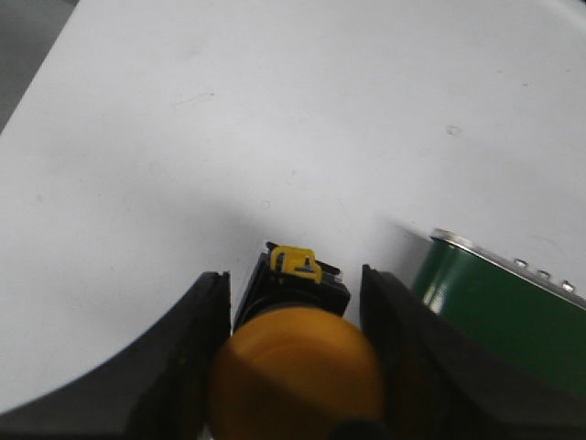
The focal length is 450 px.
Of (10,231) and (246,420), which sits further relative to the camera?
(10,231)

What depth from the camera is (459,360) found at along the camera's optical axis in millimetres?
79

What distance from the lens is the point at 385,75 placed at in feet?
0.914

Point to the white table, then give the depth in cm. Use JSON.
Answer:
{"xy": [229, 120], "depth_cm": 26.8}

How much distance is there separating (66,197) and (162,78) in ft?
0.286

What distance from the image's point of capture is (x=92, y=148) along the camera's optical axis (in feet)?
0.847

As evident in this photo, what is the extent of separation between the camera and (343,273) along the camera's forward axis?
10.80 inches

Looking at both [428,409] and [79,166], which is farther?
[79,166]

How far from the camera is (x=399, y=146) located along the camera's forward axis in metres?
0.279

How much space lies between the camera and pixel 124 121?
0.261m

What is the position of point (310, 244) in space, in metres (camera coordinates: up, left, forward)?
(-0.027, -0.010, 0.272)

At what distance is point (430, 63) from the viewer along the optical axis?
0.282 meters

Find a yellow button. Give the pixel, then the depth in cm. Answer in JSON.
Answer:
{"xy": [295, 371], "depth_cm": 9.5}

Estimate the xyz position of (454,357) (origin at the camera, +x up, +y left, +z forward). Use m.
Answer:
(-0.028, -0.028, 0.080)

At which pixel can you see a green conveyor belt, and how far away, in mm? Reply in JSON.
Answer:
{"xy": [498, 312], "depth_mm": 211}

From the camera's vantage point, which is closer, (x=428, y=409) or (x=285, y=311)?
(x=428, y=409)

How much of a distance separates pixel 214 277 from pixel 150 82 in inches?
7.06

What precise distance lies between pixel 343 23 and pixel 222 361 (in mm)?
231

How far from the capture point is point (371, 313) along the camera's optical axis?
4.77 inches
